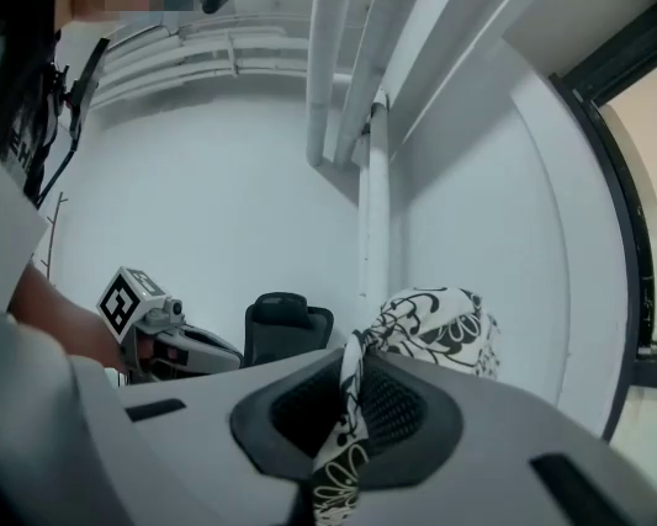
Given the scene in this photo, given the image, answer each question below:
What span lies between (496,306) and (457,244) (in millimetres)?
236

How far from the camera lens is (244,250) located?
1.184 metres

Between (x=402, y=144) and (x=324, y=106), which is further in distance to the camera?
(x=402, y=144)

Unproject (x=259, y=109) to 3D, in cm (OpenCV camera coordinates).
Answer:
(-63.0, -132.0, 130.1)

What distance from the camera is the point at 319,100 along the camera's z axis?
75.2 cm

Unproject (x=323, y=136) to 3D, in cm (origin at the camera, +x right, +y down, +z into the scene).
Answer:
(-4.6, -80.1, 104.1)

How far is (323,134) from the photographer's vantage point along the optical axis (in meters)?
1.030

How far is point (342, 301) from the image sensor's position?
1209mm

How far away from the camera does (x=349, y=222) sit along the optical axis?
1.273 meters

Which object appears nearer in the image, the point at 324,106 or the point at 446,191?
the point at 446,191

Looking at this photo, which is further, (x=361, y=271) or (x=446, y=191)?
(x=361, y=271)

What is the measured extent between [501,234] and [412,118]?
2.685ft

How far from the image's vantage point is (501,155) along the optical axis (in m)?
0.322

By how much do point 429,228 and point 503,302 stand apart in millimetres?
429

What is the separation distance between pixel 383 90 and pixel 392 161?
45.2cm

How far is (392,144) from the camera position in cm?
100.1

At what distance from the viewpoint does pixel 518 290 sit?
29.3 centimetres

